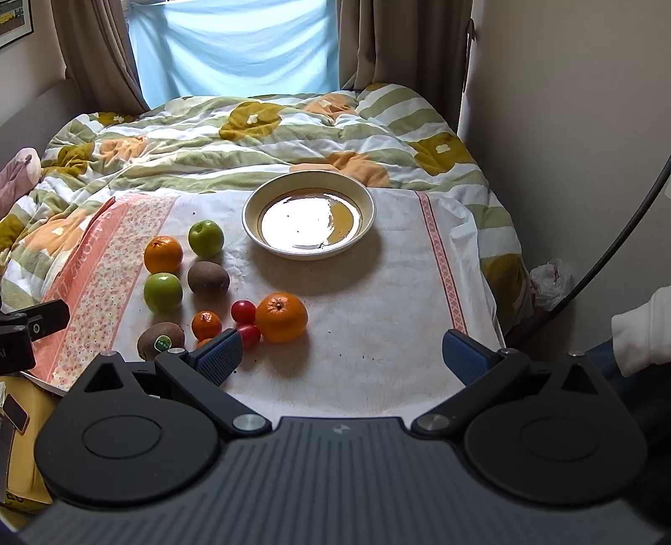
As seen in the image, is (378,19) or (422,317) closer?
(422,317)

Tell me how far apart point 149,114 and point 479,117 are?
1.63 meters

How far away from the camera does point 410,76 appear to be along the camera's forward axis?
48.24 inches

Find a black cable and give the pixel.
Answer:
(613, 251)

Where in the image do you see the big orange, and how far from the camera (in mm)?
[281, 317], 325 mm

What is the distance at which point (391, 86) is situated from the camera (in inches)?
44.99

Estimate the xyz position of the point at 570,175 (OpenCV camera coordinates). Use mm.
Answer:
(649, -232, 677)

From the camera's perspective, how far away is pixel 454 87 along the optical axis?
127.5 centimetres

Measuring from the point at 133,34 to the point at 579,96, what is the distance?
2034 mm

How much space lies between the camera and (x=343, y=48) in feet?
3.88

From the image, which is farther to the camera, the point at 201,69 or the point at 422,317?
the point at 201,69

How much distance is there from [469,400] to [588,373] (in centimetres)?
4.1

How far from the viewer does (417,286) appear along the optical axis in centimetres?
40.3

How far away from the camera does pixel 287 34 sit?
1273 millimetres

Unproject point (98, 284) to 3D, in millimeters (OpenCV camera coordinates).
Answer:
(-386, 44, 393)

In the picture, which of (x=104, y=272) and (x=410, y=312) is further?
(x=104, y=272)

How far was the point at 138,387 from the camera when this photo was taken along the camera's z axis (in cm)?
6.3

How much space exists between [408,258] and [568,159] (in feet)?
2.18

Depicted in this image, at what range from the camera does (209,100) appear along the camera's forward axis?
116.6 cm
